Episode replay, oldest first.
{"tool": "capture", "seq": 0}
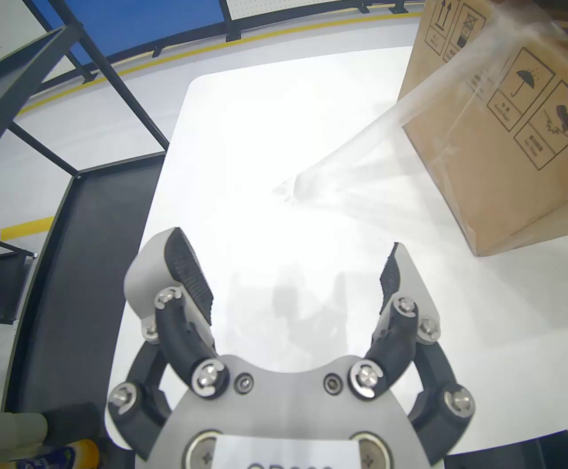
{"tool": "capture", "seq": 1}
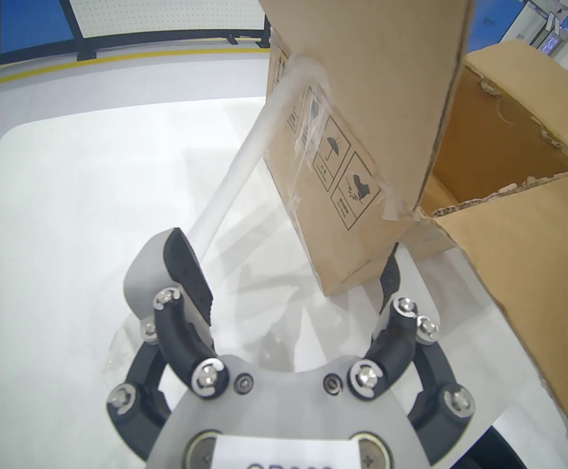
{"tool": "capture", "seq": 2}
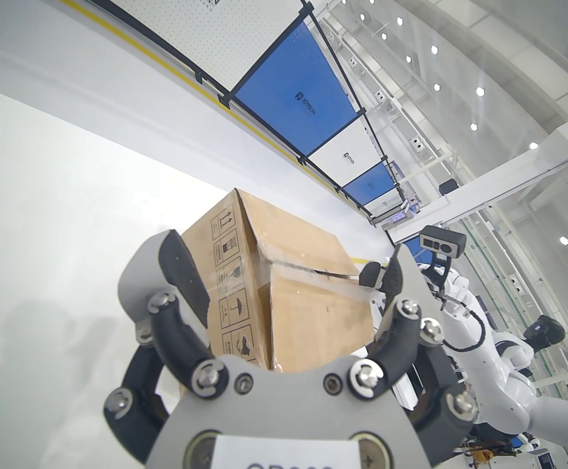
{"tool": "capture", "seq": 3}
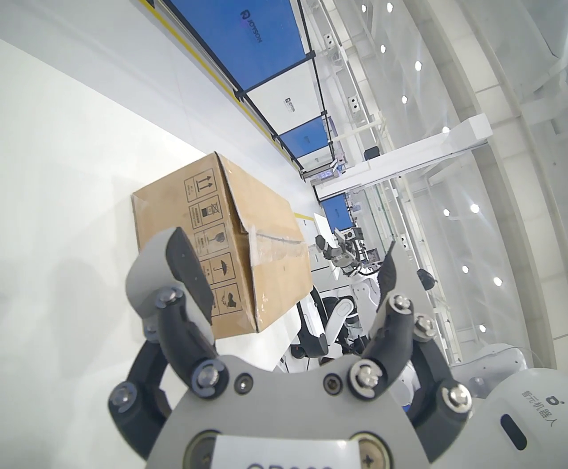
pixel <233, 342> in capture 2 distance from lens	0.217 m
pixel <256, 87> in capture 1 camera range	1.589 m
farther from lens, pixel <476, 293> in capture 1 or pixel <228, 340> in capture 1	pixel <476, 293> in capture 1
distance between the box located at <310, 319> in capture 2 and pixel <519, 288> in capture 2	7.593 m
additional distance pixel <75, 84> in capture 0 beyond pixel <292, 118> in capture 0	1.485 m
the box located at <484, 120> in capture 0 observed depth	0.161 m
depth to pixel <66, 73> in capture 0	1.840 m
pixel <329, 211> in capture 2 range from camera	3.372 m
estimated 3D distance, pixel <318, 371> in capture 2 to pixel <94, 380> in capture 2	0.284 m
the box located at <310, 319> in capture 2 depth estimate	0.274 m
